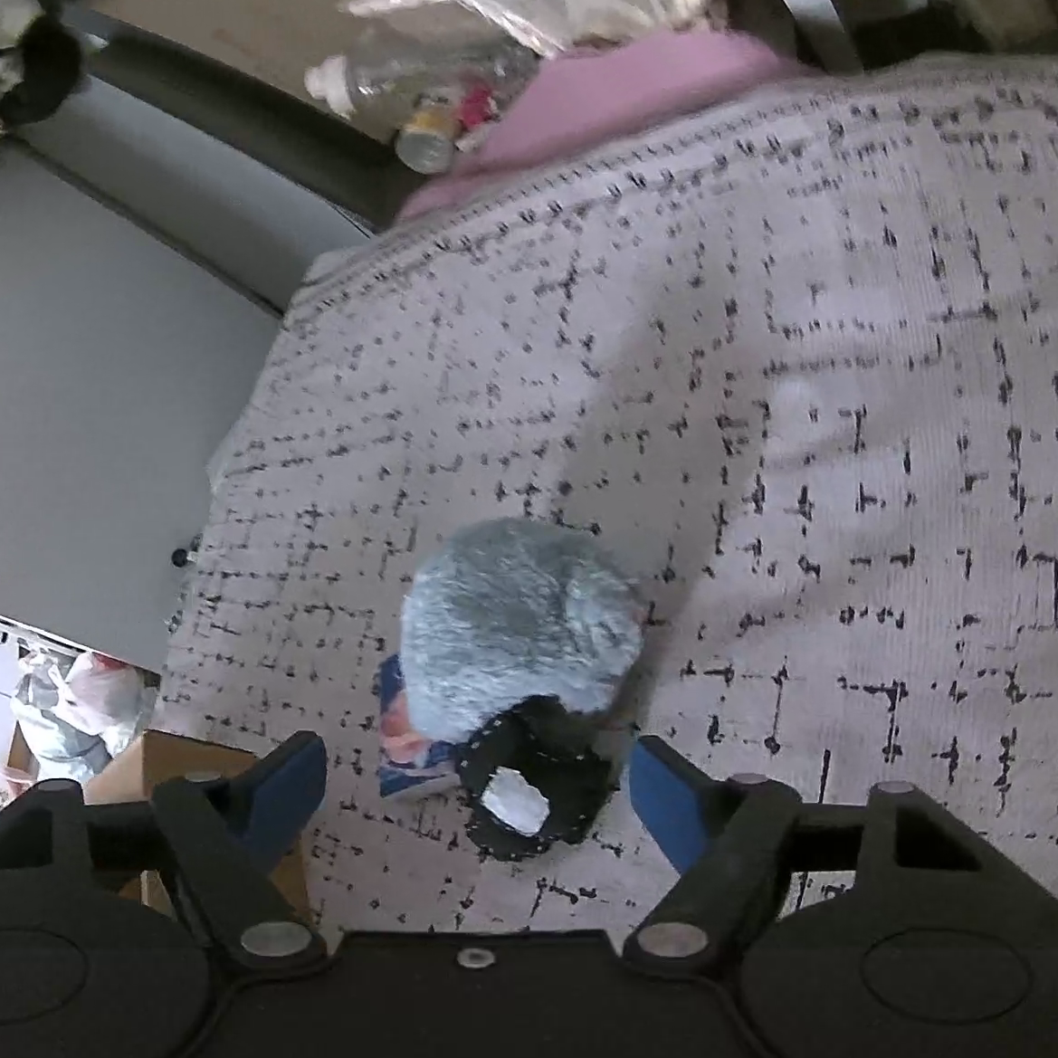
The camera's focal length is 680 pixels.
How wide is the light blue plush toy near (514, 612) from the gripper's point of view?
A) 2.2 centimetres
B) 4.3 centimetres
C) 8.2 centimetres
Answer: C
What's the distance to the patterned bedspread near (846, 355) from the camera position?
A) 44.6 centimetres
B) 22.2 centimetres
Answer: B
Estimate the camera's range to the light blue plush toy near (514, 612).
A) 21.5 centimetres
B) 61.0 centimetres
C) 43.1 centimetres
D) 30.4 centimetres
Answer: A
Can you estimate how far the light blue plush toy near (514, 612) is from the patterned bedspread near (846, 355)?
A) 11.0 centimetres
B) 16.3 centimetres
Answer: B
